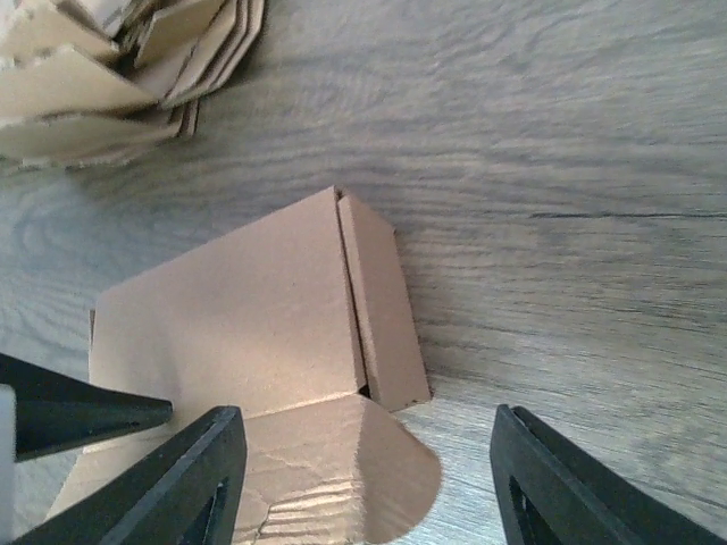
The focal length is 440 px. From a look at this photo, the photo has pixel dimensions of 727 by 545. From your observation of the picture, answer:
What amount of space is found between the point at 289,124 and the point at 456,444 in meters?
0.211

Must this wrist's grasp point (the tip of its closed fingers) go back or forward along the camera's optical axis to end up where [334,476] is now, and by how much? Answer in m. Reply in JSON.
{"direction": "forward", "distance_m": 0.048}

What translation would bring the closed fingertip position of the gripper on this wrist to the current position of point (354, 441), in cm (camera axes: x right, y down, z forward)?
(-0.4, 2.2, 5.3)

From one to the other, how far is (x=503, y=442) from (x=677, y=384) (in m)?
0.120

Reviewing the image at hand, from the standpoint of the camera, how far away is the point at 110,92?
0.292 metres

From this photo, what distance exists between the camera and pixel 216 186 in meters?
0.306

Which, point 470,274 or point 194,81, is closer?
point 470,274

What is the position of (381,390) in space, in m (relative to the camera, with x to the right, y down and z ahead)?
(0.007, 0.044, 0.165)

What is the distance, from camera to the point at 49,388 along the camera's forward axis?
0.160 metres

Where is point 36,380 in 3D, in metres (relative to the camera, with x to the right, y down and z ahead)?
(-0.117, 0.039, 0.158)

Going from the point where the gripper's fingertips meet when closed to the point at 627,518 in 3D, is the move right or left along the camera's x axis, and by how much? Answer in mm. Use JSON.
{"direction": "right", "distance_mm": 31}

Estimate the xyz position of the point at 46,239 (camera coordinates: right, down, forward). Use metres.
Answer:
(-0.291, -0.031, 0.404)

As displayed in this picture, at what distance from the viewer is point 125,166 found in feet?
1.192

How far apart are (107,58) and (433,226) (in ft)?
0.930

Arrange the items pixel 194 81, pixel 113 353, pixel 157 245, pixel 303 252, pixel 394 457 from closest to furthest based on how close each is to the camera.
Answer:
pixel 394 457, pixel 303 252, pixel 113 353, pixel 194 81, pixel 157 245

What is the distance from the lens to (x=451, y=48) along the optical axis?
0.236 m

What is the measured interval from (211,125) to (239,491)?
287mm

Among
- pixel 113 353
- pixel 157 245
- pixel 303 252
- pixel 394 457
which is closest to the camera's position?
pixel 394 457

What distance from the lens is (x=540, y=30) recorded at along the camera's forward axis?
0.214 meters

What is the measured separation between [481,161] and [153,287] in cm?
18.4

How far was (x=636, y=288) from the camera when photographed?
0.579 ft

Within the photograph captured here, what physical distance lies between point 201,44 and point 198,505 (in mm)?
336

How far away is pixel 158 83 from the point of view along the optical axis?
1.031ft

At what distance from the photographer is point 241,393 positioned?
0.189 m

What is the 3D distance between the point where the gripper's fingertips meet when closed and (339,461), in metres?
0.058

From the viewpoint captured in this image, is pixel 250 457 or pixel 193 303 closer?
pixel 250 457
